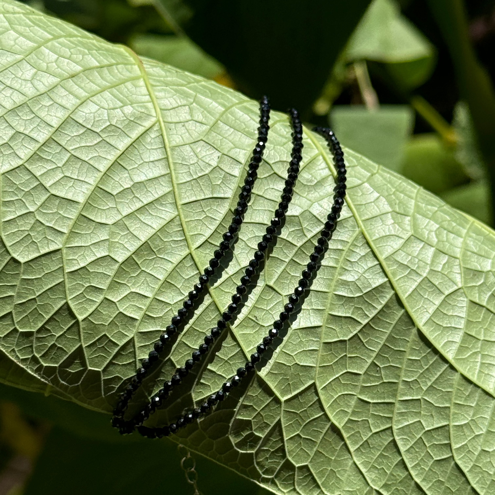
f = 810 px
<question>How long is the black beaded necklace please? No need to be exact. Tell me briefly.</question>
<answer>100 mm.</answer>
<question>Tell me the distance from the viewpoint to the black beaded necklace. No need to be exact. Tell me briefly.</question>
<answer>About 227 mm from the camera.</answer>
